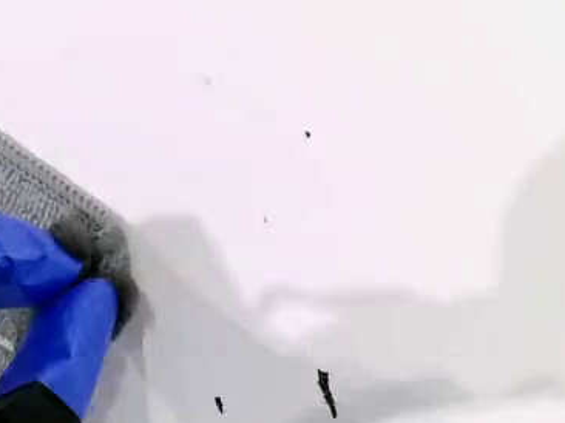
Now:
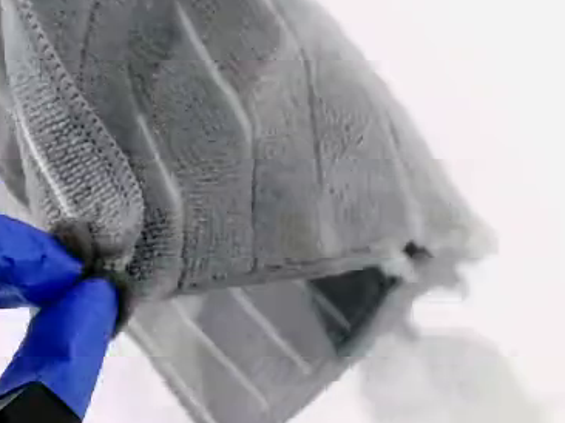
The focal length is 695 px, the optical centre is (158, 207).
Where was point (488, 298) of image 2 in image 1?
out of view
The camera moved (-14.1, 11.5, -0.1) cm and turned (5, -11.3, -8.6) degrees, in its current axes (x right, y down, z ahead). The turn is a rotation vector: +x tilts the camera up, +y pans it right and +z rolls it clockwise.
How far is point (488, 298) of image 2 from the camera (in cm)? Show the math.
In image 1: out of view, so can't triangulate
Estimated depth ≈ 22.3 cm
